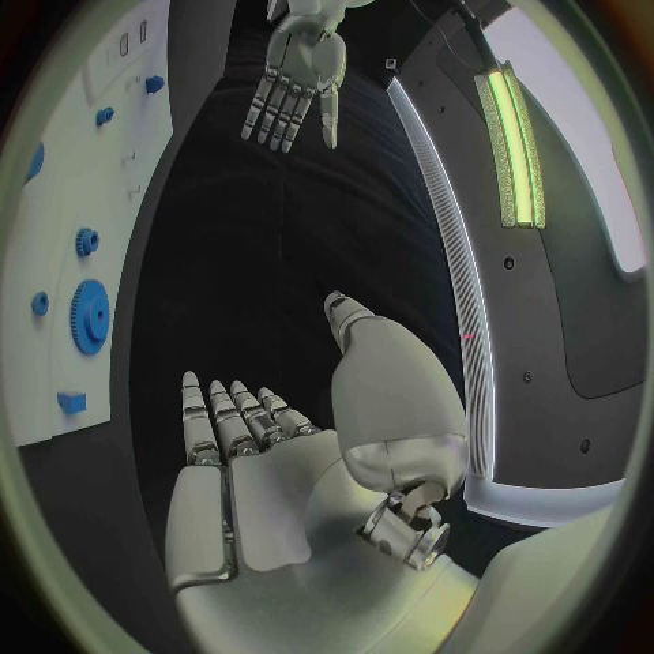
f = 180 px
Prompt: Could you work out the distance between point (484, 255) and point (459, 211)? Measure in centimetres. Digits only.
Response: 32.6

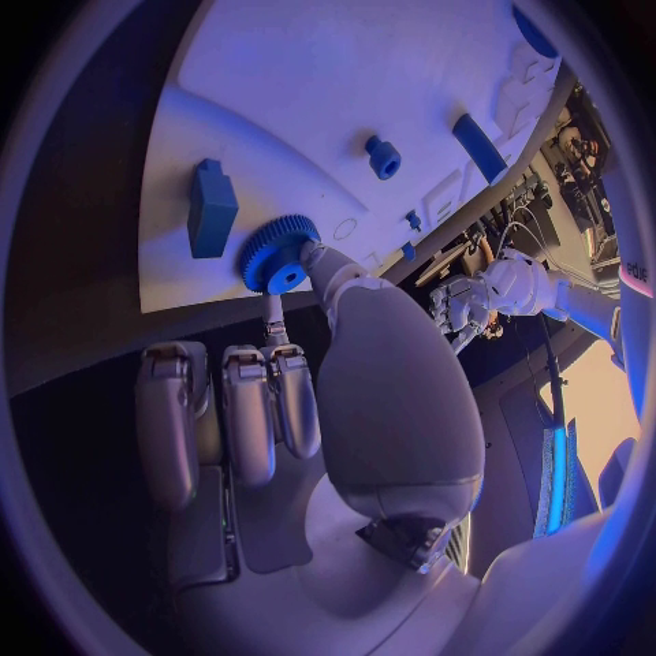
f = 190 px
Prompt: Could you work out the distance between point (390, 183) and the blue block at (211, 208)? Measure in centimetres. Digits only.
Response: 11.4

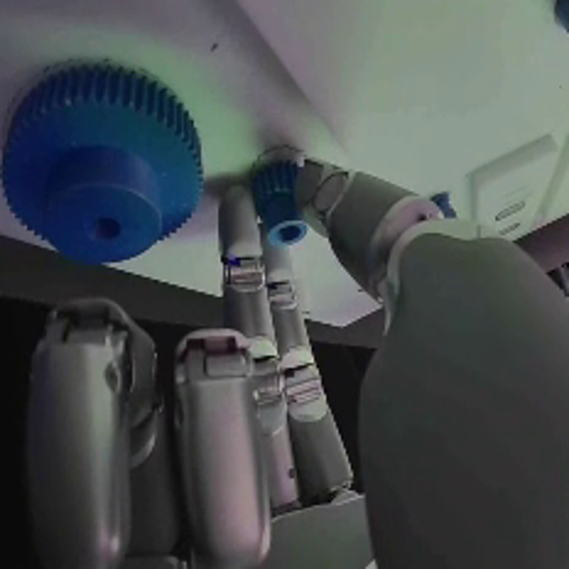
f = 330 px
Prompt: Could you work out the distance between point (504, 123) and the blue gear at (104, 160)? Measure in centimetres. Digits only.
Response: 15.2

